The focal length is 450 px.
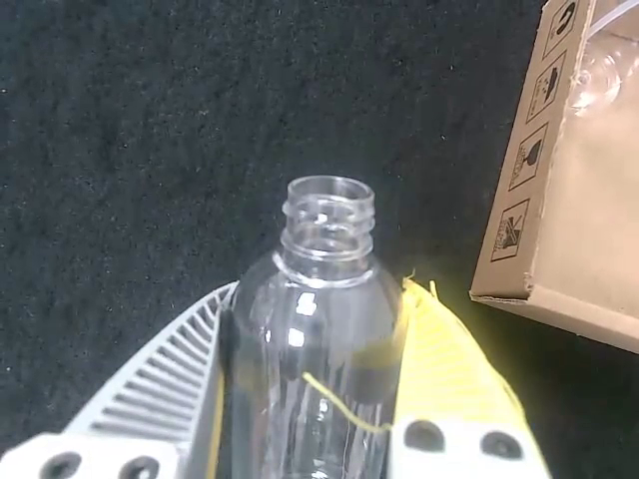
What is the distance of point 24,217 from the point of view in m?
0.194

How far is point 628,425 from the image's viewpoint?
7.40 inches

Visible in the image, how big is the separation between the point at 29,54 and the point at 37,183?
60 mm

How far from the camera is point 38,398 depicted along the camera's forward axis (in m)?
0.184

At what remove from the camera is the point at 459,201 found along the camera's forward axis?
20.1 cm

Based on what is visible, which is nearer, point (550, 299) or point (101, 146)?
point (550, 299)

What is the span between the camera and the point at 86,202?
196 mm

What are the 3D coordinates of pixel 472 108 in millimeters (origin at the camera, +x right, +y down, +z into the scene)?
(75, -57, 207)

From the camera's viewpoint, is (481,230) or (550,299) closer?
(550,299)

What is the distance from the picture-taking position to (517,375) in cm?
19.0

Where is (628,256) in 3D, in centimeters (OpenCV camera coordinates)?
(14.2, 1.0, 20.2)

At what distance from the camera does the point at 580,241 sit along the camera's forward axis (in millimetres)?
202

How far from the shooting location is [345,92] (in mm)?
206

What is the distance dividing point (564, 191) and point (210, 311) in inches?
6.74

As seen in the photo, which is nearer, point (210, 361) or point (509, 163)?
point (210, 361)

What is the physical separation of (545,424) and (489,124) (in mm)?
130

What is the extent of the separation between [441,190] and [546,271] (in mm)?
58
